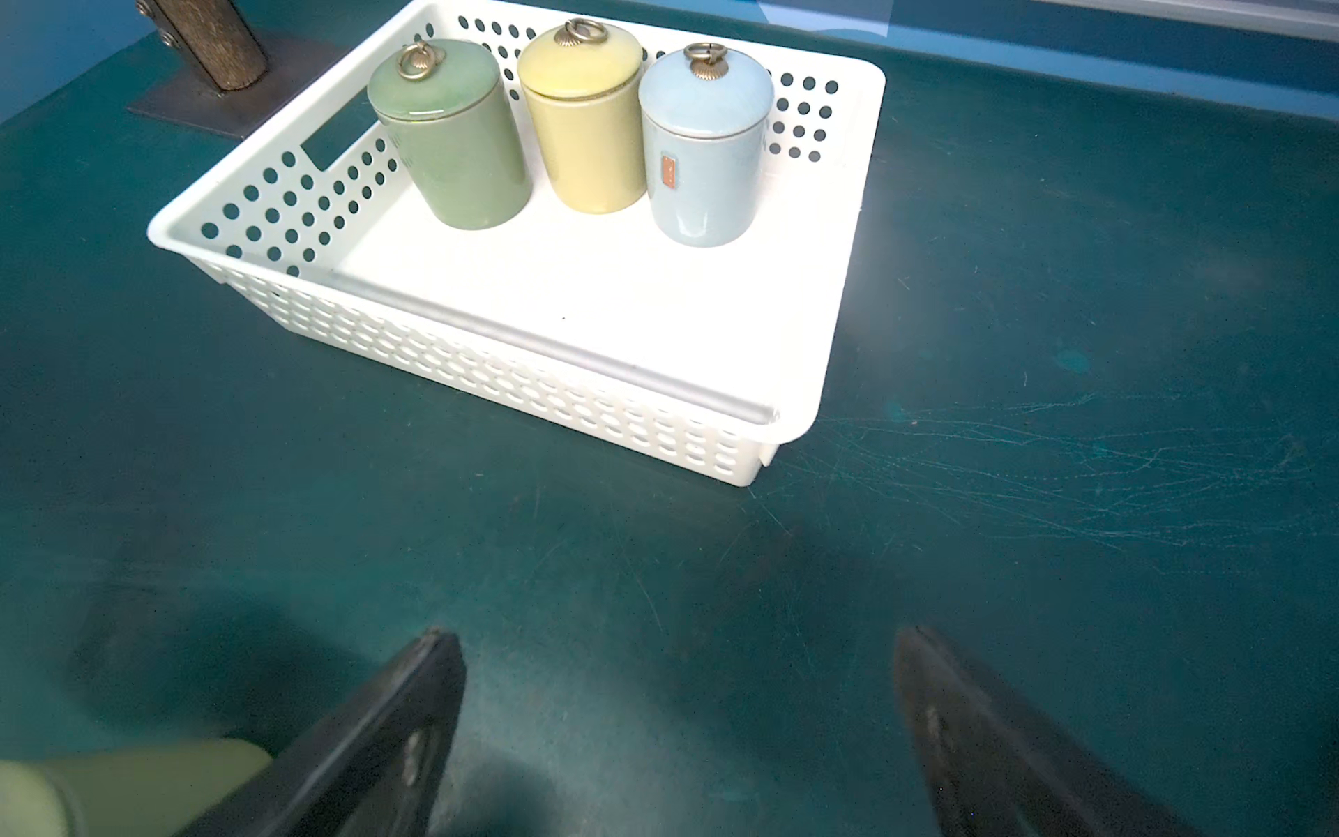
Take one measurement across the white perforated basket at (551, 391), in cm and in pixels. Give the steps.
Physical size ≈ 34.6 cm
Edge pixels: (228, 154), (843, 282)
Apparent size = √((843 − 228)² + (282 − 154)²) = 628 px
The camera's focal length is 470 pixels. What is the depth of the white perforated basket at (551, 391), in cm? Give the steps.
Distance = focal length × physical size / apparent size = 470 × 34.6 / 628 = 25.9 cm
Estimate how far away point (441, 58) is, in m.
0.284
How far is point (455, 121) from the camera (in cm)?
28.3
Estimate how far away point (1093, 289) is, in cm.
31.9
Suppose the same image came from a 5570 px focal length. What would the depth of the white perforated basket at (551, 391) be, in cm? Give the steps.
Distance = focal length × physical size / apparent size = 5570 × 34.6 / 628 = 306.9 cm
